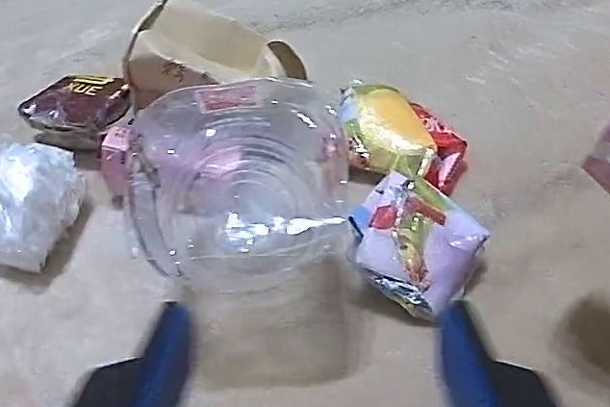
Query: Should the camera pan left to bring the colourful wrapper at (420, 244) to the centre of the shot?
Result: no
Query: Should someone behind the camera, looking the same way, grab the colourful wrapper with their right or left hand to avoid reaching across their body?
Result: right
